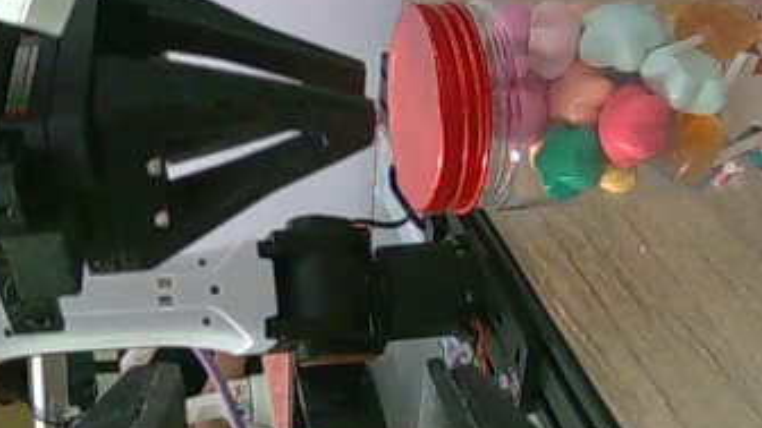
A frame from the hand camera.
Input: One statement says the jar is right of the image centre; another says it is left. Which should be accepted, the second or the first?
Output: the first
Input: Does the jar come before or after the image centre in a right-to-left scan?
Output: before
